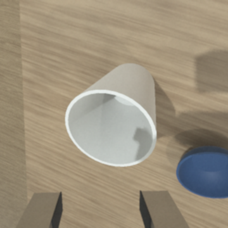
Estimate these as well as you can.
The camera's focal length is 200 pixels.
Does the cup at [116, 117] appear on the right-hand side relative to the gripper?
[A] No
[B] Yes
[B]
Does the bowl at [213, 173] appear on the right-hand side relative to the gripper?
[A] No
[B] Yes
[B]
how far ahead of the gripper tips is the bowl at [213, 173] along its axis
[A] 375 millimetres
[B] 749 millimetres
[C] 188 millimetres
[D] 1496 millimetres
[C]
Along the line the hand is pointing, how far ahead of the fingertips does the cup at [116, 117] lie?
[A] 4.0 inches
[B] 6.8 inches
[B]
